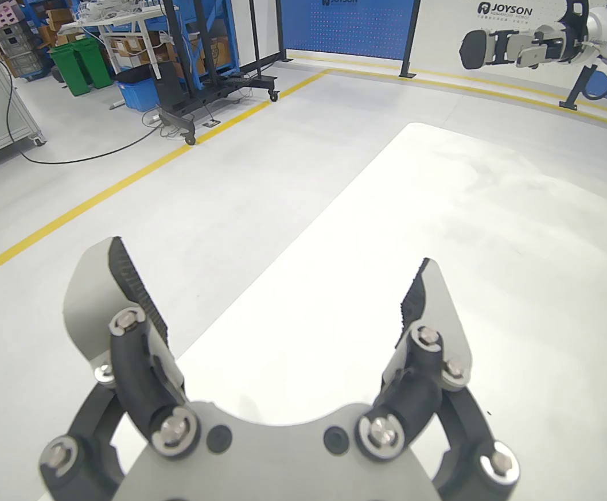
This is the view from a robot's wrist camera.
Query: From where this photo was taken, how far away is point <242, 193>? Roughly is fine.
Result: 1.5 m
Query: Looking at this photo, what's the depth of point <199, 324>? Roughly is fine.
Result: 1.0 m
Query: How distant is point <415, 41> from point <199, 324>? Roughly is fine.
Result: 3.2 m
Query: Which is further off, point <498, 172> or point <519, 79>?
Result: point <519, 79>
Query: Depth check: which is nearer the camera, point <265, 232> or point <443, 321>?
Result: point <443, 321>
Query: How far apart are point <265, 232> and point <498, 172> in real space, point to point? Roughly is fine.
Result: 1.0 m
Query: Point <415, 41> — depth? Roughly is fine.
Result: 2.7 m
